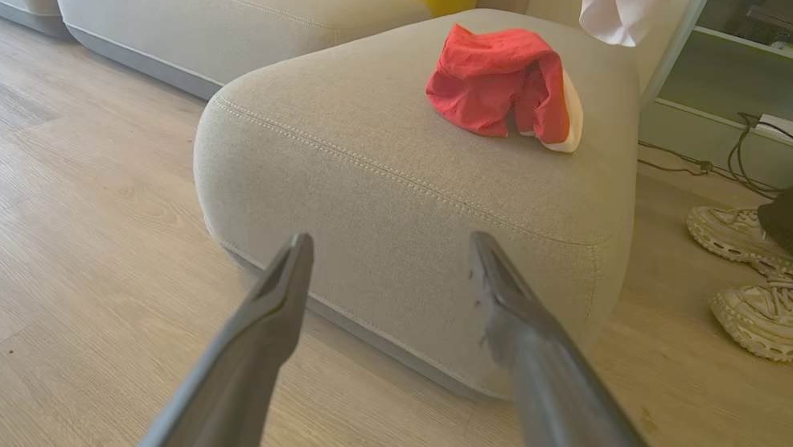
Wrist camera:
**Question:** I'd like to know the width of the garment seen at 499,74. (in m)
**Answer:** 0.156 metres.

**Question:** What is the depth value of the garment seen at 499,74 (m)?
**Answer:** 0.406 metres.

